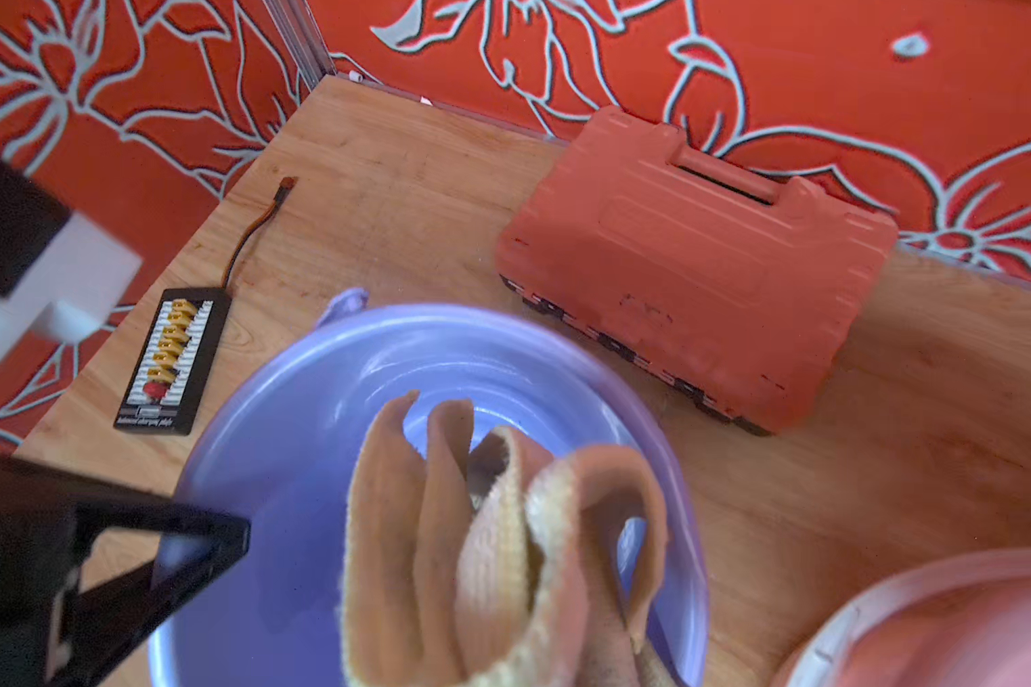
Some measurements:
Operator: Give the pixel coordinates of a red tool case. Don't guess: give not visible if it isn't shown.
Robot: (x=698, y=265)
